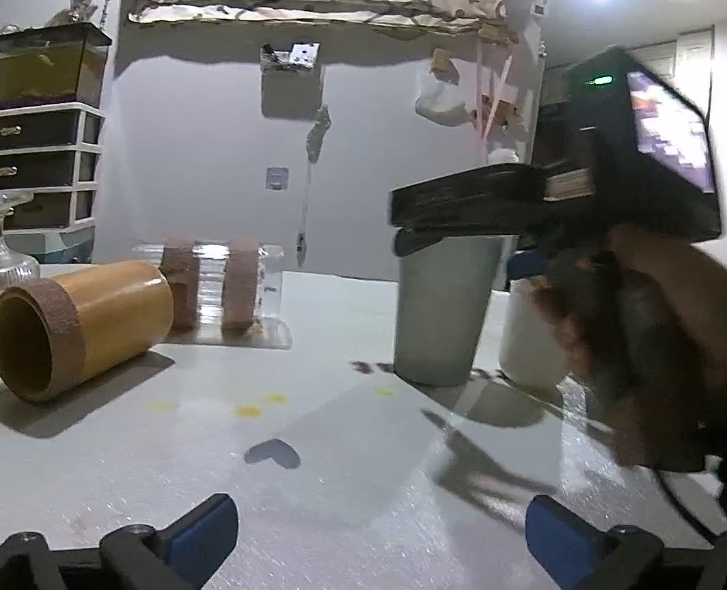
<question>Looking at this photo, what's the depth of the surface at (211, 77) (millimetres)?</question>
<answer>1156 mm</answer>
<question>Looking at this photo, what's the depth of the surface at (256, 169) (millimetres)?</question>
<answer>1236 mm</answer>
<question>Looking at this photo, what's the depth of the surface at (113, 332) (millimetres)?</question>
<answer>290 mm</answer>
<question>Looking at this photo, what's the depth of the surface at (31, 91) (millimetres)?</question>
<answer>913 mm</answer>
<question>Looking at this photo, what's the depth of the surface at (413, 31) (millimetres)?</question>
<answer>1203 mm</answer>
